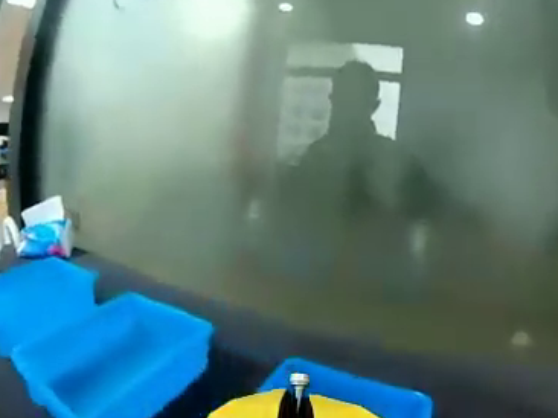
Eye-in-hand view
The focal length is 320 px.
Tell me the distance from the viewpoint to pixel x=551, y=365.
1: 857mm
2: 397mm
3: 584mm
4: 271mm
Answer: 4
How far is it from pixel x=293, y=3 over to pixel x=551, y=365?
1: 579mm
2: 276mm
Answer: 1
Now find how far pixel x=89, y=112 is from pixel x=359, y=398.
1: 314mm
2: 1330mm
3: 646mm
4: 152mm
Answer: 3
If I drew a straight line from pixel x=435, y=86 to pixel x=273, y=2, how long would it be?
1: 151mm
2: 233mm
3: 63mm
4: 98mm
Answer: 2
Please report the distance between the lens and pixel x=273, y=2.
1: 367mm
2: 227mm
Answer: 1
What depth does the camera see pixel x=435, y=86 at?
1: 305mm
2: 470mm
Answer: 1
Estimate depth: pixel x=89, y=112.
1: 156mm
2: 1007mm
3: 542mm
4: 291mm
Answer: 3
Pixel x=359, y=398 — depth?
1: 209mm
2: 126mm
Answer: 1
